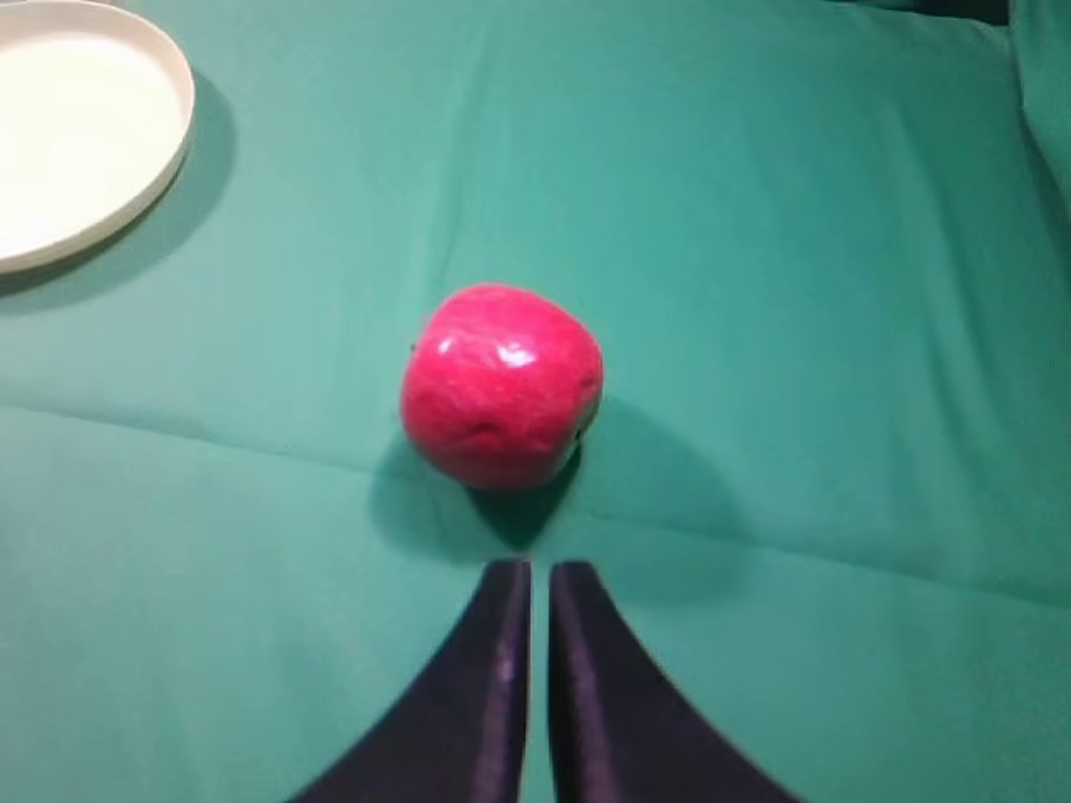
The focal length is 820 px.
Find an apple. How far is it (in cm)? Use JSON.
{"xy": [504, 375], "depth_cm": 29.5}
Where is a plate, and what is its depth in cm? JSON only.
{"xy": [94, 82], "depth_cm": 46.0}
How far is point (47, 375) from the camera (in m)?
0.37
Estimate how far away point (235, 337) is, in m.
0.39
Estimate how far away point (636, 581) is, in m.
0.34
